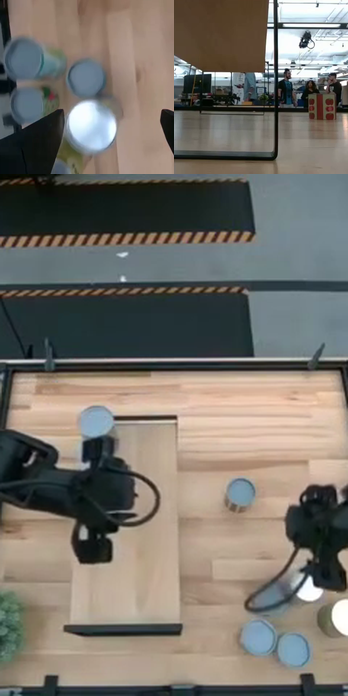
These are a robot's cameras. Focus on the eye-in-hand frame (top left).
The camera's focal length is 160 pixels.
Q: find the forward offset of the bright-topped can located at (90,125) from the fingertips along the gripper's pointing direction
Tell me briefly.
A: 66 mm.
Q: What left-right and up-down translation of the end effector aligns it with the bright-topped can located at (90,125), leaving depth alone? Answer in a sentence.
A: Slide 22 mm to the left and 53 mm down.
